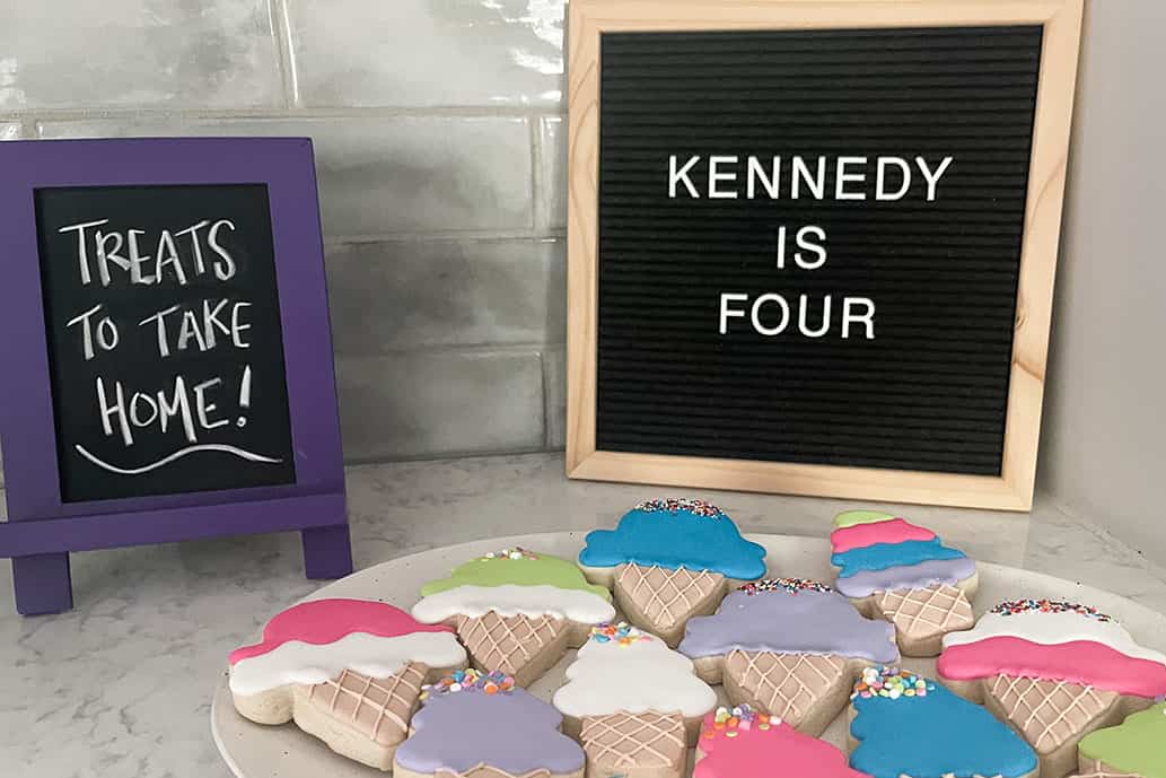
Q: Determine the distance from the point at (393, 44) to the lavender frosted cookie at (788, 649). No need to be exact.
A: 41cm
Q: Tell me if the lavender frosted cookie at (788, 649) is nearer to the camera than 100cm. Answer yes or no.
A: Yes
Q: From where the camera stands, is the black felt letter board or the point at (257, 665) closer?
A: The point at (257, 665)
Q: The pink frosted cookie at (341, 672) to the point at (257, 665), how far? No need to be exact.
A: 3cm
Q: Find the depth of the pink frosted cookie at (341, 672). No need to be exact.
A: 72cm
